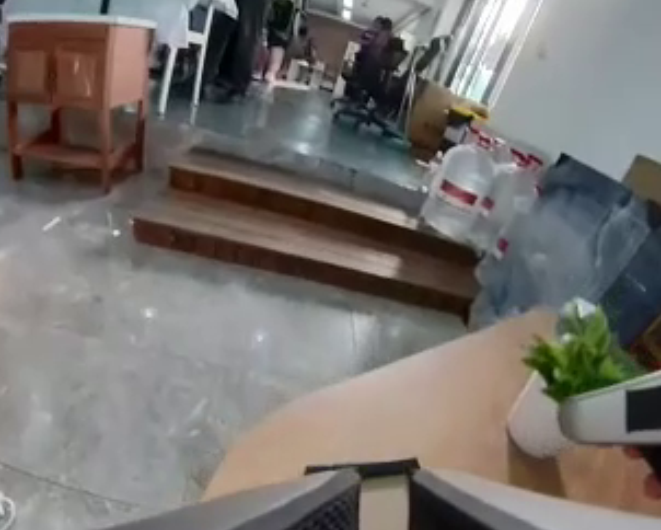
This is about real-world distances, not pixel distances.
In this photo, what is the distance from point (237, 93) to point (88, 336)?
2358 mm

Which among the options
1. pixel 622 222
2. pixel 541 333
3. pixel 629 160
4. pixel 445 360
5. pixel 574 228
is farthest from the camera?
pixel 629 160

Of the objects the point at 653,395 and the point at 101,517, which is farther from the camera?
the point at 101,517

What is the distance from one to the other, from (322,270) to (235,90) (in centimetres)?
203.6

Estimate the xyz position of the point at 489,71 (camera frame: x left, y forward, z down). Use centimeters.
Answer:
(-178.7, 341.9, -236.5)

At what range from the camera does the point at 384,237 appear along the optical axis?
1615 mm

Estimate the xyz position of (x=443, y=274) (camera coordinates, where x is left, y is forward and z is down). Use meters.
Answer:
(-0.536, 1.519, 0.041)

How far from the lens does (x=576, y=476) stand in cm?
31.5

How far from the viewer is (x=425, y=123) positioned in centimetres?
311.5

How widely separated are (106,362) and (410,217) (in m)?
1.46

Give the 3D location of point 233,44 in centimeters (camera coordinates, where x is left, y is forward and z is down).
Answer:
(77.1, 233.1, -167.4)

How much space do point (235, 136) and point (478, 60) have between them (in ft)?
12.27

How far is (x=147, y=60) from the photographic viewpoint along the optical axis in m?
1.46

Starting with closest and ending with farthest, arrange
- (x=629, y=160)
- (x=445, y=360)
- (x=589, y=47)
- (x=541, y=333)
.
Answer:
(x=445, y=360) < (x=541, y=333) < (x=629, y=160) < (x=589, y=47)

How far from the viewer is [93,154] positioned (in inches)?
60.04

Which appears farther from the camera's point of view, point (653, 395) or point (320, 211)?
point (320, 211)

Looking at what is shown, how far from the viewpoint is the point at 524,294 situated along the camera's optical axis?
105.4 centimetres

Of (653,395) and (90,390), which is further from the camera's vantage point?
(90,390)

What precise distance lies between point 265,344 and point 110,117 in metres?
1.25

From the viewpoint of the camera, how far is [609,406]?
0.349ft

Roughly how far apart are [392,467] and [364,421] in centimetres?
6.0

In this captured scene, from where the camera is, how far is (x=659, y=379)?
9.0cm

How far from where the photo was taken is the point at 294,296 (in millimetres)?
1238
